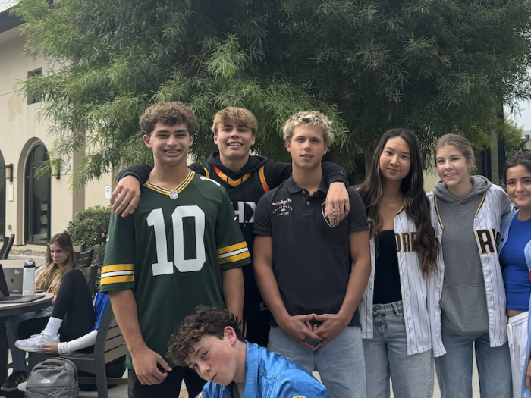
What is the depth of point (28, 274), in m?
4.918
